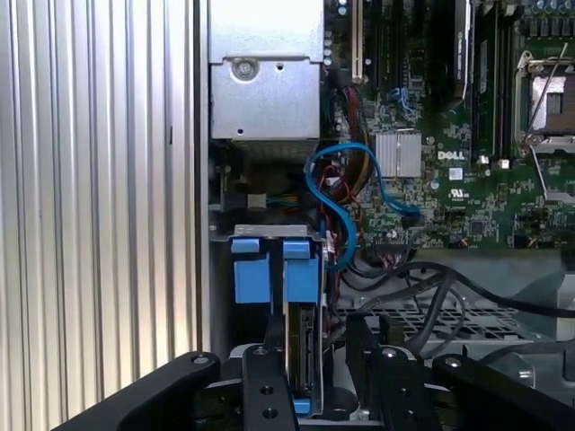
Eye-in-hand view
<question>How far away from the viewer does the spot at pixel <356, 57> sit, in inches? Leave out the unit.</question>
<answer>13.0</answer>
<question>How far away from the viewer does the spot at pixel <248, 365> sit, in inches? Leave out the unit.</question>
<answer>4.0</answer>
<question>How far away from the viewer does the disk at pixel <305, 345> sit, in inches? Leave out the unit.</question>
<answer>8.9</answer>
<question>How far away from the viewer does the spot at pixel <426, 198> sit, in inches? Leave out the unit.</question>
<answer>13.8</answer>
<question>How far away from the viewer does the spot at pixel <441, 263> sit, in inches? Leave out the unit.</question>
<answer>14.4</answer>
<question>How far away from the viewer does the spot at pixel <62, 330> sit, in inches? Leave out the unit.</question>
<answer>14.7</answer>
